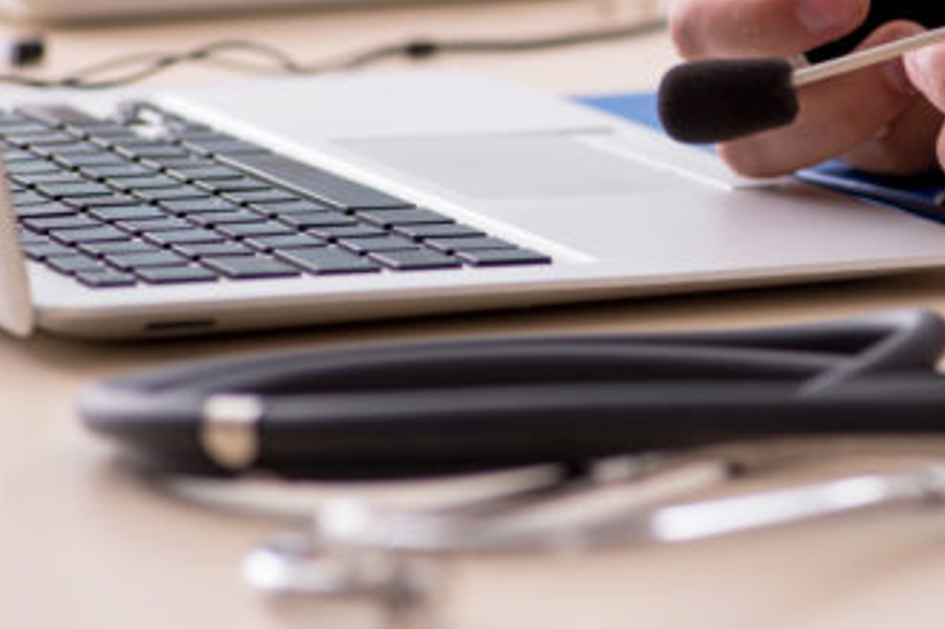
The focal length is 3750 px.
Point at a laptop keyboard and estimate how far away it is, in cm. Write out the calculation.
Pixel: (211, 208)
Opposite edges: (10, 173), (550, 259)
Apparent size = √((550 - 10)² + (259 - 173)²) = 547 px
True size ≈ 12.8 cm
Distance = focal length × true size / apparent size = 3750 × 12.8 / 547 = 87.8 cm
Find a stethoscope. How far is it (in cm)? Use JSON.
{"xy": [748, 426], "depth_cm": 68.3}
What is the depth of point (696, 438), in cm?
68.4
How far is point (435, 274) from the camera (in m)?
0.824
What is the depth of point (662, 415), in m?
0.682
